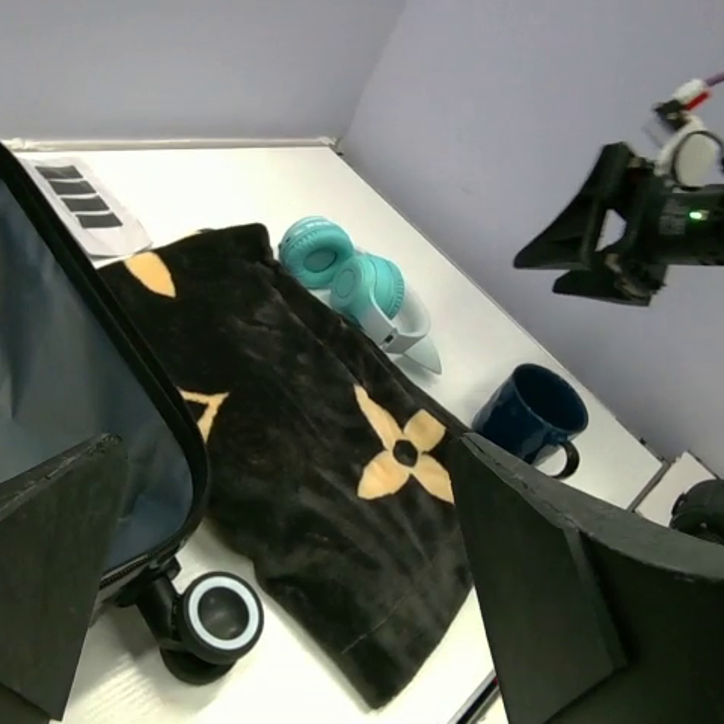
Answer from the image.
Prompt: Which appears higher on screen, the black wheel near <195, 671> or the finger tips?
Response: In the photo, the finger tips appear higher than the black wheel near <195, 671>.

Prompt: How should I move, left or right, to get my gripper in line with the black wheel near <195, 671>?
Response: Left, as far as I can tell.

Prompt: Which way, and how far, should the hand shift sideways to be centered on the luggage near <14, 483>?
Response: Probably 1.8 in left.

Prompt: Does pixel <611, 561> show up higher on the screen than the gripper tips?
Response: No.

